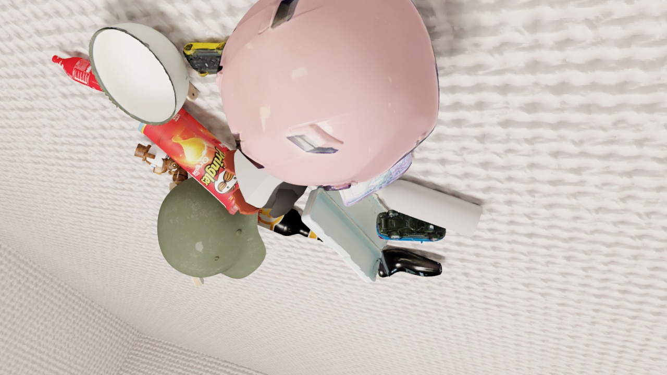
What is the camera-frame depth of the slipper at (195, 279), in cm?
112.0
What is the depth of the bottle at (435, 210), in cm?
77.0
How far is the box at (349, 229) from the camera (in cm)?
81.5
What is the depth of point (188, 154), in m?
0.78
